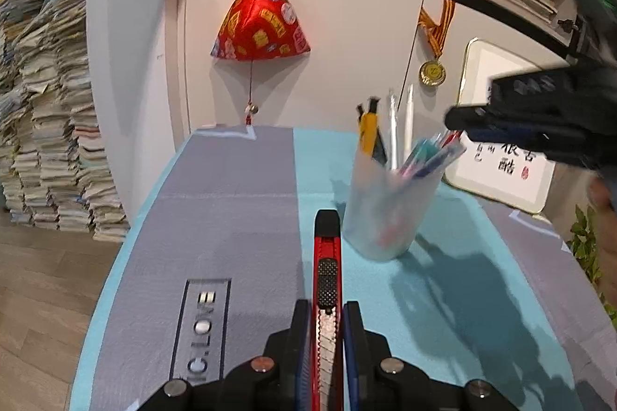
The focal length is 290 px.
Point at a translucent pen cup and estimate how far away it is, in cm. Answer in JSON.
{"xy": [387, 205], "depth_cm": 22.1}
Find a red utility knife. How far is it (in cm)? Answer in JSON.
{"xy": [327, 373], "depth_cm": 10.1}
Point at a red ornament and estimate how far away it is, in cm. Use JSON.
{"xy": [260, 26], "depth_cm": 36.6}
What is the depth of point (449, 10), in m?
0.45
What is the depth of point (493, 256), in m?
0.29
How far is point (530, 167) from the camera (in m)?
0.35
